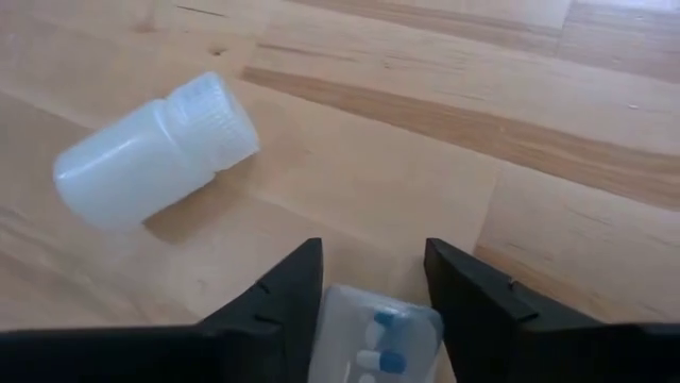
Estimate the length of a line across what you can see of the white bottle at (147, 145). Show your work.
Physical size ≈ 3.2 cm
Edges: (128, 114), (180, 199)
Size in pixels = sqrt((180 - 128)^2 + (199 - 114)^2) = 100 px
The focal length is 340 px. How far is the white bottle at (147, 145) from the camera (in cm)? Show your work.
Depth = focal length * physical size / size in pixels = 340 * 3.2 / 100 = 10.9 cm
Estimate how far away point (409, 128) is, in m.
0.128
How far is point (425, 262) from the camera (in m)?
0.105
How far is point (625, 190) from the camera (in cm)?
10.8
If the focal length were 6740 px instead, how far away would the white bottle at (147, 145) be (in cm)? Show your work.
Depth = focal length * physical size / size in pixels = 6740 * 3.2 / 100 = 215.7 cm
